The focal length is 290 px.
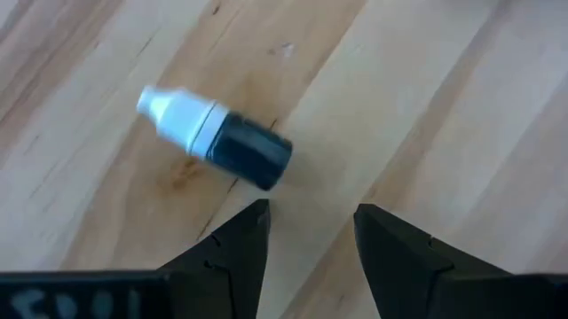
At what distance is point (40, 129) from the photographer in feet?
0.286

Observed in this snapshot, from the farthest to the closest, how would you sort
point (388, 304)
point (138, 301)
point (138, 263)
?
point (138, 263) > point (388, 304) > point (138, 301)

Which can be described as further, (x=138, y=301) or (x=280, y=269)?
(x=280, y=269)

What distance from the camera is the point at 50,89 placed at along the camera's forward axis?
0.086 m

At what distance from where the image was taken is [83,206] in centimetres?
9.3

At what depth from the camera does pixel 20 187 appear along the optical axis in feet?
0.293

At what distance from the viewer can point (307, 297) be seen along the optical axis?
0.113 metres

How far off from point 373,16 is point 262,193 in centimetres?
7.2

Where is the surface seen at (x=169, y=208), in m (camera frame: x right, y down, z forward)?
(-0.040, 0.016, 0.098)

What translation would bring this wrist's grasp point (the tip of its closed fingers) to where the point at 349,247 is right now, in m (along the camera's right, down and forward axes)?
(0.014, 0.014, 0.002)

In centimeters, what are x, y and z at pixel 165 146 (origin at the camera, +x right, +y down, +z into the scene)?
(-4.0, -0.5, 9.4)

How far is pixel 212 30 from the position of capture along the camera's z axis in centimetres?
9.0

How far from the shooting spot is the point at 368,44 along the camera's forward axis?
9.9 cm

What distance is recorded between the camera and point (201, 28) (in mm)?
89

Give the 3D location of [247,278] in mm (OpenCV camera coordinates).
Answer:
(-10, 29, 71)

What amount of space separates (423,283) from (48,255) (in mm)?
114

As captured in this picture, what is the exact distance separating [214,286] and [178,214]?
57mm

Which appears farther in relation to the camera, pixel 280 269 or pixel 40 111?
pixel 280 269

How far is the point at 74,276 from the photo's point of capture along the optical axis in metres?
0.035

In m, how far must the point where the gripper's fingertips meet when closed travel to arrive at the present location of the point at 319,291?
0.033

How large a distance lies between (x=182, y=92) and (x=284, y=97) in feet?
0.108

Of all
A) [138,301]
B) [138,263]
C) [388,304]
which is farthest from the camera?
[138,263]

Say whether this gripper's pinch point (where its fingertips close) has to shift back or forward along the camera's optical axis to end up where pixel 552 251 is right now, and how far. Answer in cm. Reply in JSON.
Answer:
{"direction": "forward", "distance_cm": 1.9}

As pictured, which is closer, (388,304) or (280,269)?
(388,304)

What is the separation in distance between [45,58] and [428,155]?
0.131 metres

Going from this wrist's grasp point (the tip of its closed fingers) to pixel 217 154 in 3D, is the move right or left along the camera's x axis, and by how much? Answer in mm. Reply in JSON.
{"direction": "left", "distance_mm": 31}

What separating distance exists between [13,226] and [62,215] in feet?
0.048
